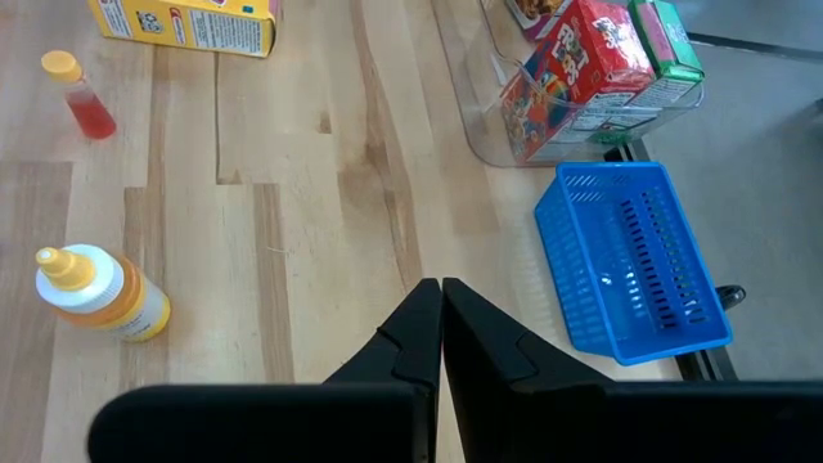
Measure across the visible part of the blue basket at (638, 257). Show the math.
Actual size ≈ 11.7 cm
Edge pixels: (553, 280), (695, 240)
Size in pixels = √((695 - 553)² + (280 - 240)²) = 148 px
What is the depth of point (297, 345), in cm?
27.8
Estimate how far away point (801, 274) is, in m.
1.456
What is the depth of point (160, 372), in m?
0.250
